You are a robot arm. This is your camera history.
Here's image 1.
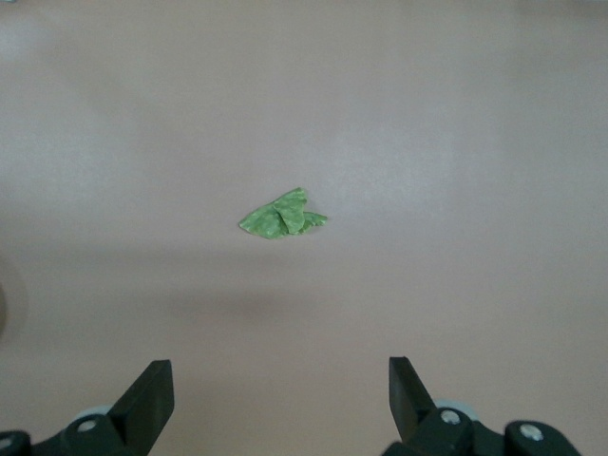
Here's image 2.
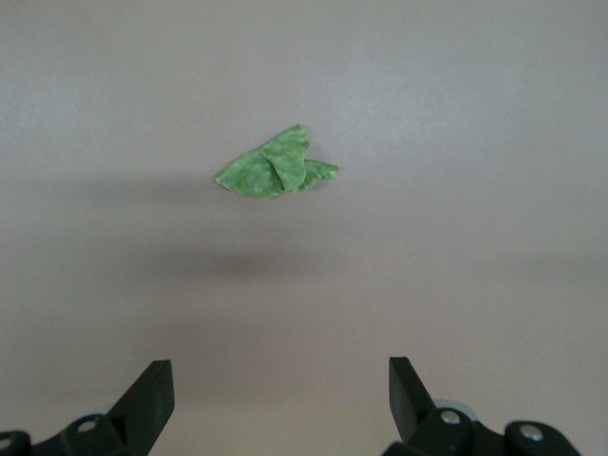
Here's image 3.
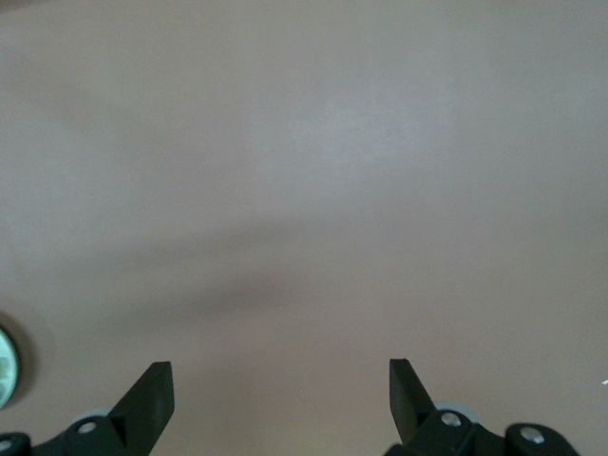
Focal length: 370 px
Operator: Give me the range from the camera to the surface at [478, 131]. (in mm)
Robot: 585
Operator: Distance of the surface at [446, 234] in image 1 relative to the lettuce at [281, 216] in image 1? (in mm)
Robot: 279
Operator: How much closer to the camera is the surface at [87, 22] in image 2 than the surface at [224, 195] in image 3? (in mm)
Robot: 185
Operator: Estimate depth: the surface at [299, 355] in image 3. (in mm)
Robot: 641
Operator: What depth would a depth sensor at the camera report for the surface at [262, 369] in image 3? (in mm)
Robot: 644
